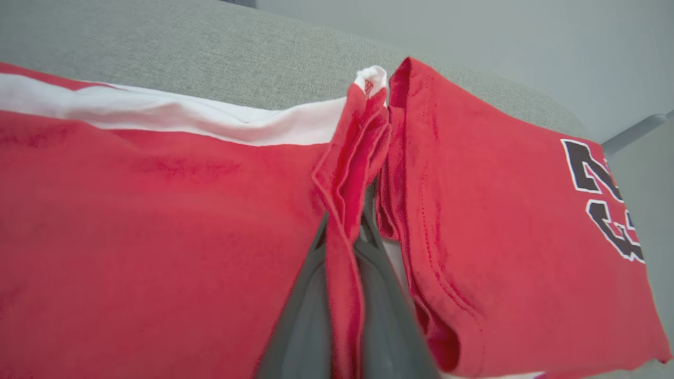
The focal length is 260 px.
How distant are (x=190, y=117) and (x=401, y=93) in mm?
119

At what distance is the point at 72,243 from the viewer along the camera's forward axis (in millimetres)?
98

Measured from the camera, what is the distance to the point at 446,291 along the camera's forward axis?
11.2cm

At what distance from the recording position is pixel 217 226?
111 mm

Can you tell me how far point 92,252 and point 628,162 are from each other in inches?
42.36

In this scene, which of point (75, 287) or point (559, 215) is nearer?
point (75, 287)

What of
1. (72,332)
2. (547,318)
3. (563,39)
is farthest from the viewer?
(563,39)

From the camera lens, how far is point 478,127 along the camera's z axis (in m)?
0.171

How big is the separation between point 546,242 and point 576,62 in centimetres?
56.5

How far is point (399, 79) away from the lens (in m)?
0.160

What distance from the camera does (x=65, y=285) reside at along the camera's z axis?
92mm

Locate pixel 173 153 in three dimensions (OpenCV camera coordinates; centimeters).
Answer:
(-7.9, -1.7, 12.3)

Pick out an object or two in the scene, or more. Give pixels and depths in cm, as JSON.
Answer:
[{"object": "red garment", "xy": [157, 211], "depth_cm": 10.9}]

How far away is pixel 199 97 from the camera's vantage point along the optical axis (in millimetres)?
167

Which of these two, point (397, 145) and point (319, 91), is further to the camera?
point (319, 91)

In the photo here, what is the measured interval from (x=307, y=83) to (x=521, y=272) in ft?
0.588

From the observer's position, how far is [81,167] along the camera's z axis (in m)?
0.110

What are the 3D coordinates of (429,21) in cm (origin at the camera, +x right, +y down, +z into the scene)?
(16.9, -30.6, 47.0)
